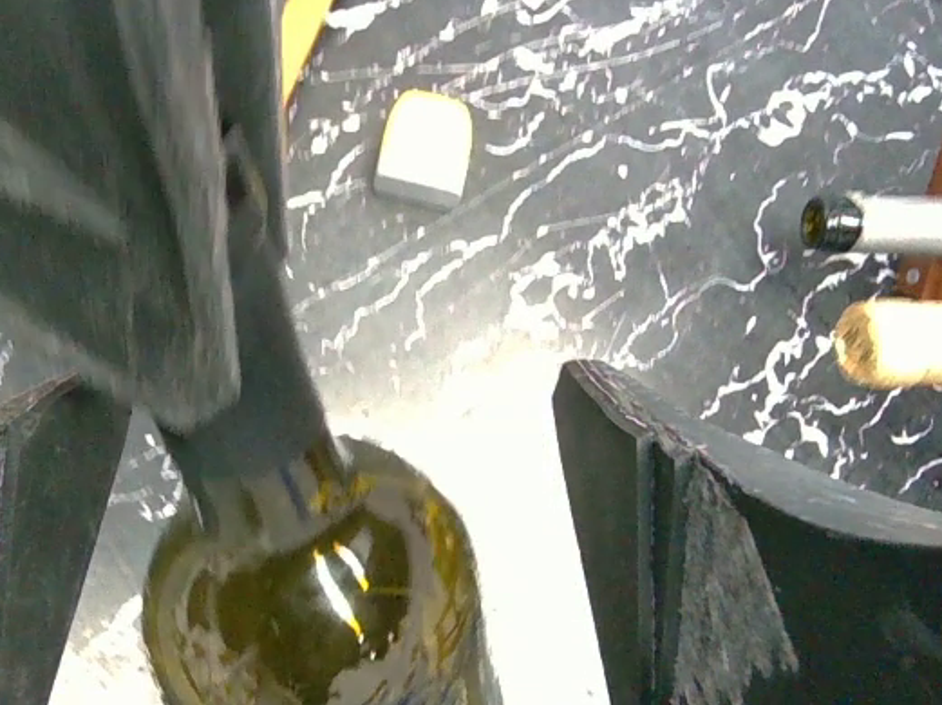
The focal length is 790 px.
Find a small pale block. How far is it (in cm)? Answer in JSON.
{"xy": [429, 131], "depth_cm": 38.8}
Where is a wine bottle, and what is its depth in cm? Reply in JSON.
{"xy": [311, 590], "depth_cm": 14.1}
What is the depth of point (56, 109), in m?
0.079
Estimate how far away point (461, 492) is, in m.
0.348
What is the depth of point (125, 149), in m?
0.082
